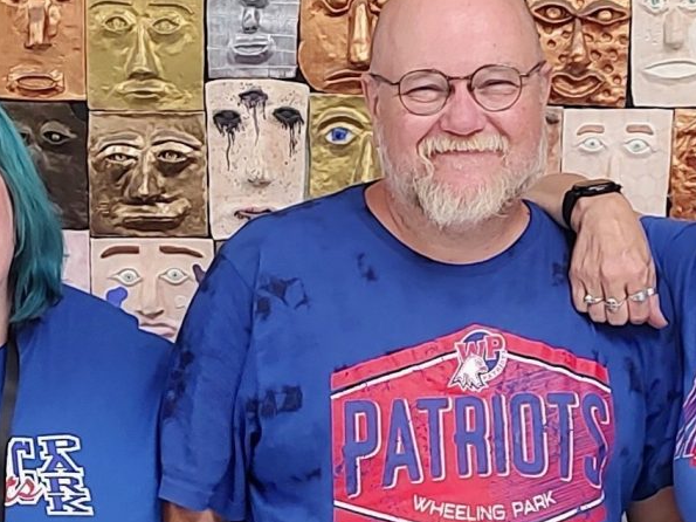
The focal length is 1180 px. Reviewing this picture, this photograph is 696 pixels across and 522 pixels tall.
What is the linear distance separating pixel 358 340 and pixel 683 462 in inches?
15.5

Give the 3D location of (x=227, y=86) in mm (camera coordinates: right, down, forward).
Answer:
(-189, -274, 1866)

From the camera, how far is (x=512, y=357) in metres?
1.35

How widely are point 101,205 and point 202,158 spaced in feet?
0.59

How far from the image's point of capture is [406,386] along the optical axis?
134 cm

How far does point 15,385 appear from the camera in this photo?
136cm

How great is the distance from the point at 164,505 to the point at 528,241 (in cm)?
54

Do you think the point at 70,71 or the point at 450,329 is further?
the point at 70,71

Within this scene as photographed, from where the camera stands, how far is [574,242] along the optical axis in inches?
56.6

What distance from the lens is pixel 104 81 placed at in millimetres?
1874

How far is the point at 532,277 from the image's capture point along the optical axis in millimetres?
1399

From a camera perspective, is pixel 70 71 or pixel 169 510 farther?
pixel 70 71

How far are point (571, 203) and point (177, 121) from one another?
0.70 m

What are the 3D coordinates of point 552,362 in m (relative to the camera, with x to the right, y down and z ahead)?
(0.24, 0.12, 1.36)

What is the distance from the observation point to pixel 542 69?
139 centimetres

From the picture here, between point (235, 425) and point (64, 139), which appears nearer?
point (235, 425)

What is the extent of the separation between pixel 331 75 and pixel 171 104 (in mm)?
256

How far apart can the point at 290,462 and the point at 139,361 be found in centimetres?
24

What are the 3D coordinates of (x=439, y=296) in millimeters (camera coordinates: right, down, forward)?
(107, 42, 1371)

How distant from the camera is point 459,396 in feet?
4.39

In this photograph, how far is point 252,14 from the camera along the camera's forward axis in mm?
1852
